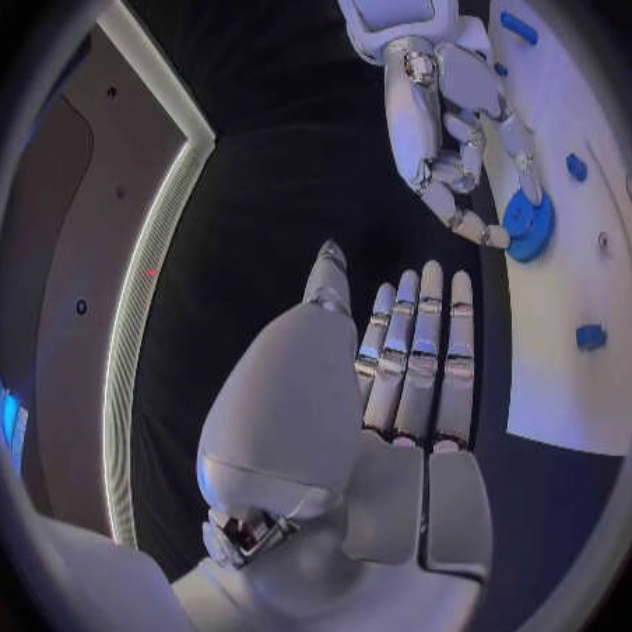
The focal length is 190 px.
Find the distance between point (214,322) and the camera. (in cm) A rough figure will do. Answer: 76
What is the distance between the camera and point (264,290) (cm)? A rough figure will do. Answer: 71
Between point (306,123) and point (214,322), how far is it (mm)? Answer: 1030
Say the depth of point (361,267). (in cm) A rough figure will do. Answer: 62
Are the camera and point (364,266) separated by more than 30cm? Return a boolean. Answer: True
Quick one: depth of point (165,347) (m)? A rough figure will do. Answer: 0.83
